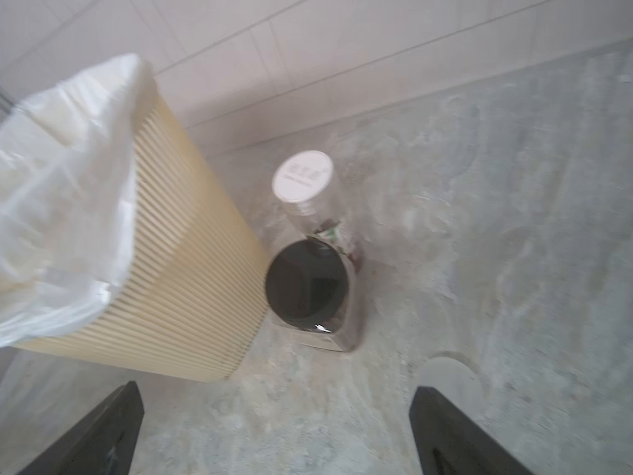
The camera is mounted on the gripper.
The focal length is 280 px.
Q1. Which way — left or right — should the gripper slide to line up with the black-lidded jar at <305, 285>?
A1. Right.

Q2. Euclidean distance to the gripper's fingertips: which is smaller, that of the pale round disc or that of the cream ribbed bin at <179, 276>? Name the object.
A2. The cream ribbed bin.

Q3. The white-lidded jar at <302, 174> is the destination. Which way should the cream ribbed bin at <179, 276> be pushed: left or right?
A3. Right.

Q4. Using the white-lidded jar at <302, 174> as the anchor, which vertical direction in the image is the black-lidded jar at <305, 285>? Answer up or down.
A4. Down.

